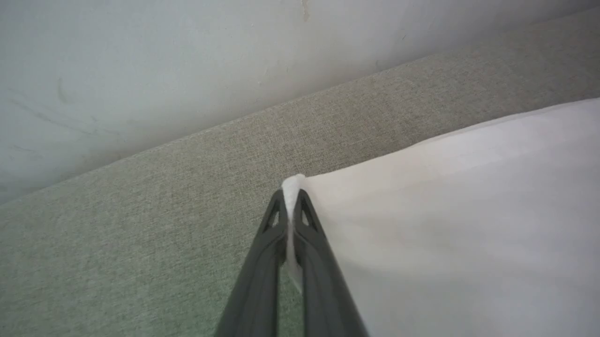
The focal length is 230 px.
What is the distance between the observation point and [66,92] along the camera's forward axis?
0.755 feet

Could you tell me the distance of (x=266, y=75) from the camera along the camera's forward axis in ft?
0.944

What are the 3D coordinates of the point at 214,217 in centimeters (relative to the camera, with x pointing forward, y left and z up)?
(12.4, 4.6, -2.1)

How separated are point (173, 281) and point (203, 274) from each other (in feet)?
0.048

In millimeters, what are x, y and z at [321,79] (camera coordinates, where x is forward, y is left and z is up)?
(313, -29, 134)

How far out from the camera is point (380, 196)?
0.129m

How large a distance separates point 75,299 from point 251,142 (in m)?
0.124

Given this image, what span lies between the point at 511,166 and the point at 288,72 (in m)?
0.247

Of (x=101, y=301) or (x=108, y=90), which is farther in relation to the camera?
(x=108, y=90)

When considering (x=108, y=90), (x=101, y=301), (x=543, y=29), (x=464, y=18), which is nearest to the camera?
(x=101, y=301)

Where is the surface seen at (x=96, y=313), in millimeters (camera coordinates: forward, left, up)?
(104, 96, -64)

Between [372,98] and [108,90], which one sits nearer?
[372,98]

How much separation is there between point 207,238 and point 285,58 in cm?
23.7

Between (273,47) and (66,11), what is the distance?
0.591 ft

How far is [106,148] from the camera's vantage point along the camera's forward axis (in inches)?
12.08

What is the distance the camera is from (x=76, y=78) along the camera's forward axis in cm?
22.1

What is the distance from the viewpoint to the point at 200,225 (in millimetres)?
123

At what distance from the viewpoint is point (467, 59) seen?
0.171m

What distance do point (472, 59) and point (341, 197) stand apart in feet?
0.500

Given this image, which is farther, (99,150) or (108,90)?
(99,150)

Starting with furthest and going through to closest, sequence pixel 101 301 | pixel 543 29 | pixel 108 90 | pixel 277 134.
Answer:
pixel 108 90 > pixel 543 29 > pixel 277 134 > pixel 101 301

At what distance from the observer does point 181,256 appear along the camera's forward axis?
0.114 m

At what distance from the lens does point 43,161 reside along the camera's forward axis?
28.6 centimetres
